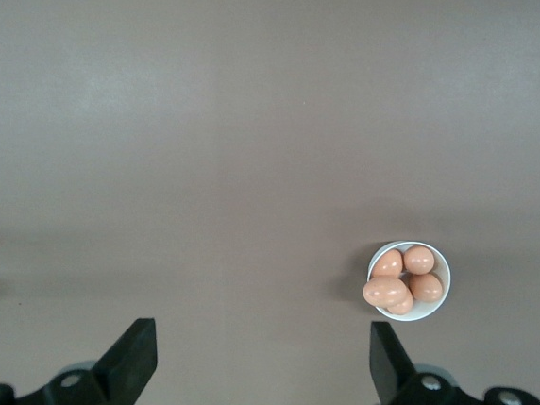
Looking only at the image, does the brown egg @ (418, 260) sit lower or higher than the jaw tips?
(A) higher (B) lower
(A)
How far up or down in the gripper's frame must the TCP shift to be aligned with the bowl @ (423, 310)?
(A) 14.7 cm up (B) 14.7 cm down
(B)
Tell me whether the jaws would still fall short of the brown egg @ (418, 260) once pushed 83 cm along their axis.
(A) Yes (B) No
(B)
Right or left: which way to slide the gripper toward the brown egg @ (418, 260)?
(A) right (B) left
(A)
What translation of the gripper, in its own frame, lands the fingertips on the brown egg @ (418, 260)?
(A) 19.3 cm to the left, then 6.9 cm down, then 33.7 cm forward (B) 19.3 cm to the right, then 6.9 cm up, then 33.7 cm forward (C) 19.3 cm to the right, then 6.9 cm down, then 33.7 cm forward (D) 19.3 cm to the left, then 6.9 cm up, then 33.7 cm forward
(C)
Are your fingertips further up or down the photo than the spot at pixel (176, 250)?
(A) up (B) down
(B)
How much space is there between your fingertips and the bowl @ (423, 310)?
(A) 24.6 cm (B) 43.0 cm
(B)
